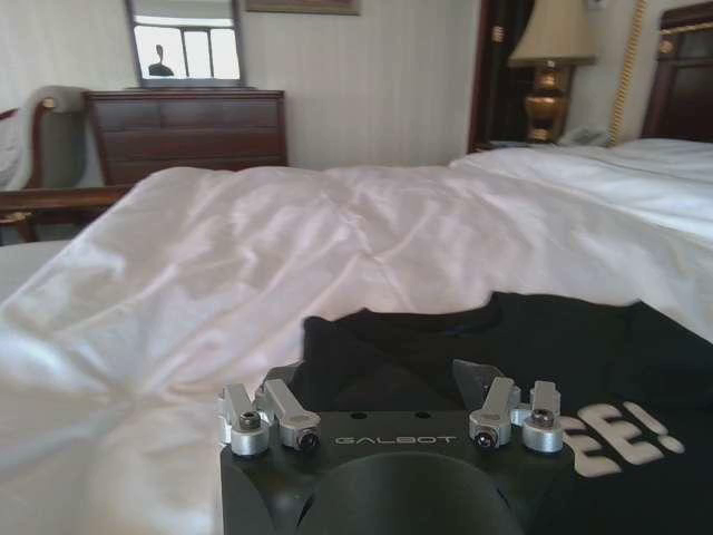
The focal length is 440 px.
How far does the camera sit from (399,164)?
3.662 m

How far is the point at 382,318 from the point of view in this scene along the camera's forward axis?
0.488m

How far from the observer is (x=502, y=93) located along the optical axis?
3465 millimetres

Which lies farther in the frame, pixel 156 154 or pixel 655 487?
pixel 156 154

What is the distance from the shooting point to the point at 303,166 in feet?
11.362

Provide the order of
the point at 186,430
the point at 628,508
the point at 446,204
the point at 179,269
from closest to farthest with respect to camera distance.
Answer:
the point at 628,508 → the point at 186,430 → the point at 179,269 → the point at 446,204

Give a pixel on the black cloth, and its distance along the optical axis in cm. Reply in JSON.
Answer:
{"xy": [624, 347], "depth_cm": 45.3}

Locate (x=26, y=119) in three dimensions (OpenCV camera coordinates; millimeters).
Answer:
(-1736, -808, 2282)

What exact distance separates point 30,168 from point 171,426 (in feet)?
8.723

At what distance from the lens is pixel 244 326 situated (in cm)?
49.2

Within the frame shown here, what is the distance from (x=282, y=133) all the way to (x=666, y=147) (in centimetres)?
210.6

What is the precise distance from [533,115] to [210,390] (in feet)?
8.230

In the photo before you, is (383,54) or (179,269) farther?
(383,54)

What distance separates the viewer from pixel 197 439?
338 millimetres

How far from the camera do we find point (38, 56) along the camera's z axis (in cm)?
277.4

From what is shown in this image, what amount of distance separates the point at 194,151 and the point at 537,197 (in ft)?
7.712

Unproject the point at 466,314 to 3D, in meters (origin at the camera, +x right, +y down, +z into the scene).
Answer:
(0.124, 0.047, 0.505)

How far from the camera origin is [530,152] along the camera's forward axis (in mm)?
1425
